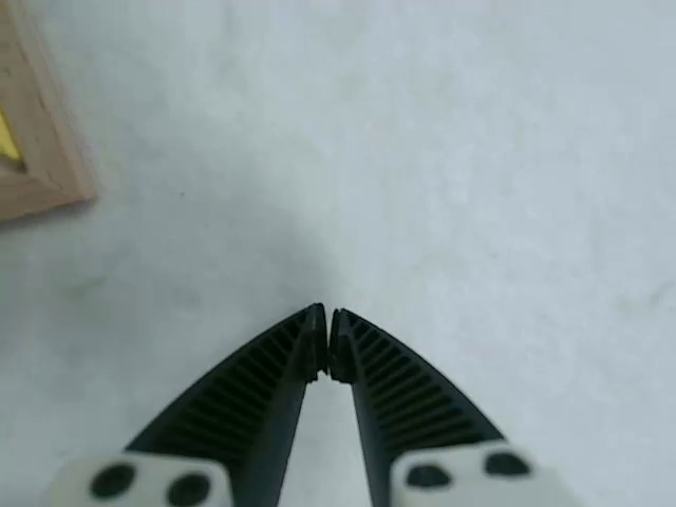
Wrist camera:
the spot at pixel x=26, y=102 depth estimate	105 millimeters.
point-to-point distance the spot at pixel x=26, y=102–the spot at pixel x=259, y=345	74 millimeters.
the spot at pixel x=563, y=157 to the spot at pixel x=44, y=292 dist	135 millimeters.
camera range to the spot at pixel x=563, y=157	115 millimeters.
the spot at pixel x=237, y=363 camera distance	99 millimeters.
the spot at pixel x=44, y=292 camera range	124 millimeters.
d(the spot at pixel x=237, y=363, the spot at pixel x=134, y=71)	70 millimeters.
